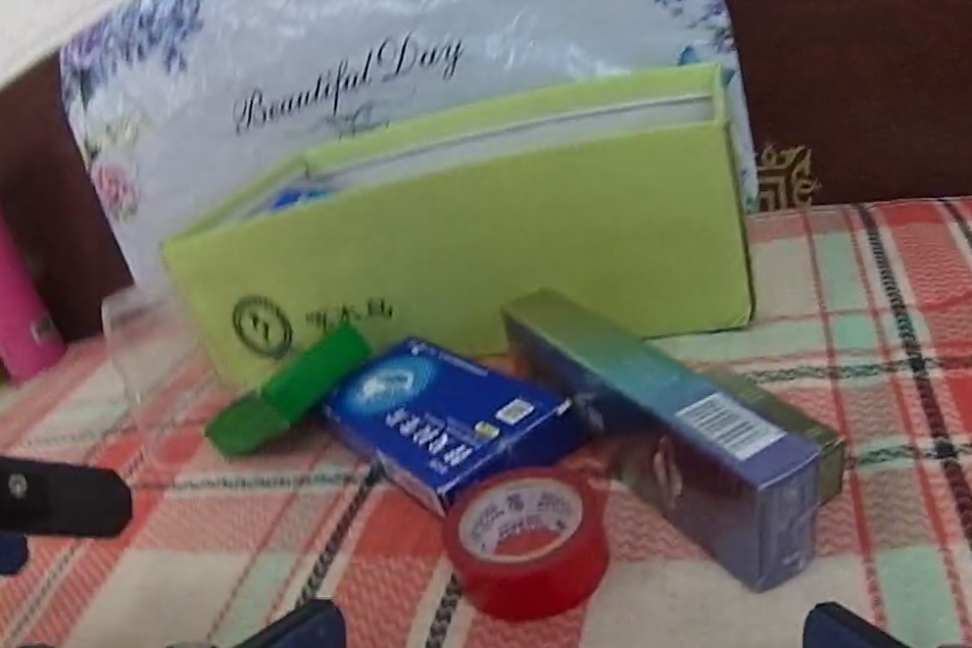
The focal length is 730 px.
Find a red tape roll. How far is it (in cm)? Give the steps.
Location: (528, 538)
Endpoints: (446, 557), (605, 533)
Size in the image = √((605 - 446)² + (557 - 533)²) = 161 px
Real size ≈ 4.5 cm
Distance = focal length × real size / size in the image = 730 × 4.5 / 161 = 20.4 cm
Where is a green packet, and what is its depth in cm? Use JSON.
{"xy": [289, 387], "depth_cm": 27.7}
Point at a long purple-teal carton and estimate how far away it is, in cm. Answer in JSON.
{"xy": [671, 432], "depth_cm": 19.6}
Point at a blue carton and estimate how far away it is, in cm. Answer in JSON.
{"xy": [457, 417], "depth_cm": 25.3}
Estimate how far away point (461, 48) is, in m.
0.387
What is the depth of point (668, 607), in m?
0.192
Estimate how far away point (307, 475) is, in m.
0.279
